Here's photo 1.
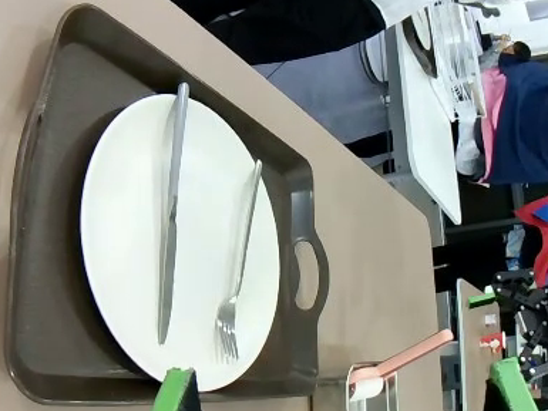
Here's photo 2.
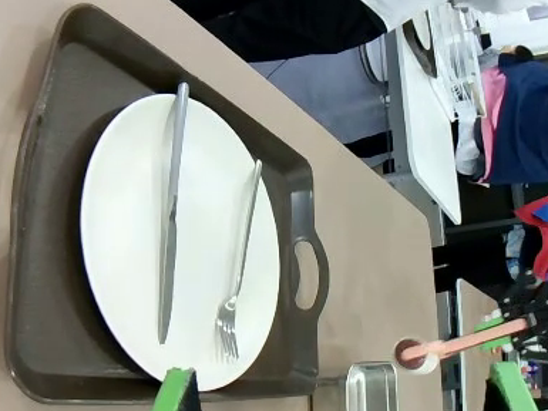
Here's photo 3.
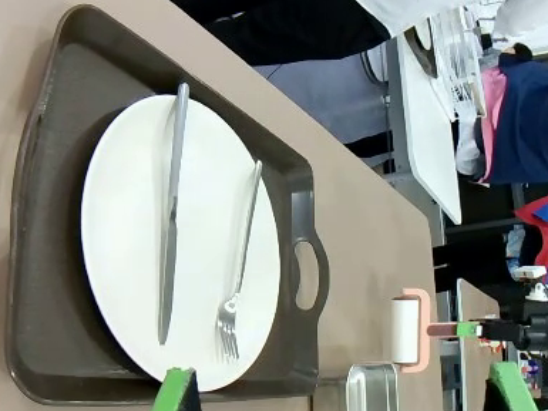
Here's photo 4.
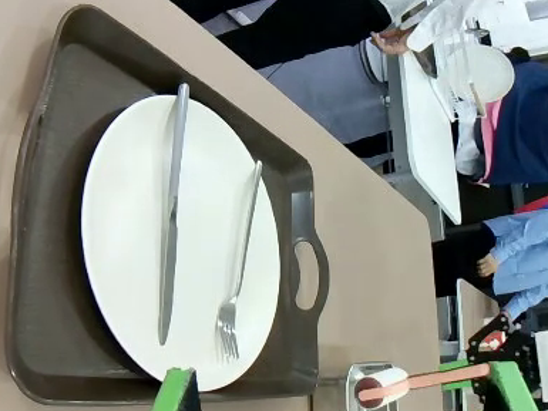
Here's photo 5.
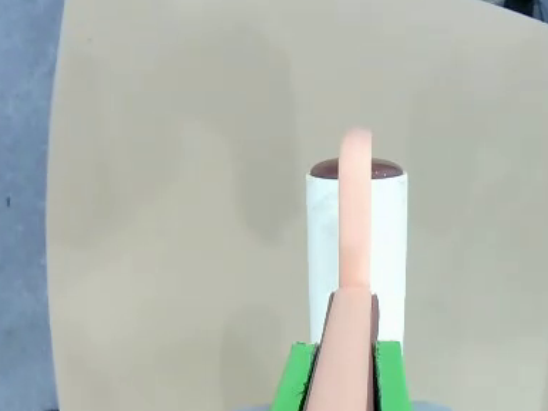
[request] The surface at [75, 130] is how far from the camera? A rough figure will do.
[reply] 0.3 metres
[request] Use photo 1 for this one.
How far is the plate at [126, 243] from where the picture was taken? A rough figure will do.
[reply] 0.4 metres
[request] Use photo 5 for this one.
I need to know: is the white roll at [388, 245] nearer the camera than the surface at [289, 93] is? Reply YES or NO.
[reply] YES
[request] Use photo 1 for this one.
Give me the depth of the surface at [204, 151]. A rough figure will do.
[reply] 0.5 metres
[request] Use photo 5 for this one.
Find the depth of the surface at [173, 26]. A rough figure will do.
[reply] 0.3 metres
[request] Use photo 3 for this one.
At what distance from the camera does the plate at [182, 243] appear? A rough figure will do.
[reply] 0.4 metres
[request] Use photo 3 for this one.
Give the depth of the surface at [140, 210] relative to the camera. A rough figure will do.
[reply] 0.4 metres
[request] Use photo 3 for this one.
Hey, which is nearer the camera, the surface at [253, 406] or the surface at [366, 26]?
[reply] the surface at [253, 406]
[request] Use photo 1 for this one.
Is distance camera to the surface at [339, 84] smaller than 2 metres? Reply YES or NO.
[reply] NO
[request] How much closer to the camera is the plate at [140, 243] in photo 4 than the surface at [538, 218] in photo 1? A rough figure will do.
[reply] 2.4 metres
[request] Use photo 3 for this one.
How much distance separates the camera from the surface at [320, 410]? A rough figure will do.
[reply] 0.6 metres
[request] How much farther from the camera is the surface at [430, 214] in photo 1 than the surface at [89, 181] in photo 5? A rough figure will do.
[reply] 1.2 metres
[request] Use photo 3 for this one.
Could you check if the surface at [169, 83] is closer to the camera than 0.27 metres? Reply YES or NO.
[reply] NO
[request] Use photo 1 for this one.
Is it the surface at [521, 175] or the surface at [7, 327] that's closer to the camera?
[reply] the surface at [7, 327]
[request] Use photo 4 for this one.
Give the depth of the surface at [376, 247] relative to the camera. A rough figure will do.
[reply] 0.9 metres
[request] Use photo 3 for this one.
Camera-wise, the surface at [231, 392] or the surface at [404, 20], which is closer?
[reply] the surface at [231, 392]
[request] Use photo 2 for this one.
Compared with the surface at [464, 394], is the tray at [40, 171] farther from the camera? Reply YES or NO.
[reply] NO
